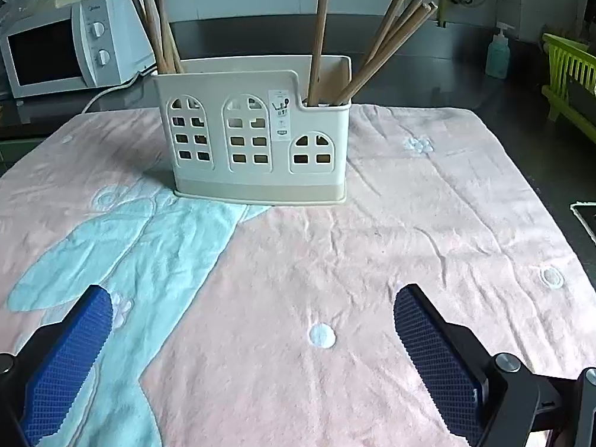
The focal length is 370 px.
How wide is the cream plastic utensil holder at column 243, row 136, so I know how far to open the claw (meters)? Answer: 0.188 m
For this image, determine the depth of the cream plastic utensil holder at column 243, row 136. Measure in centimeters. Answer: 35.5 cm
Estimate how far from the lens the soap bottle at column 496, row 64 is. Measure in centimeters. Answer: 82.1 cm
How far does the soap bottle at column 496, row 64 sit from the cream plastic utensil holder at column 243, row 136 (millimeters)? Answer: 898 mm
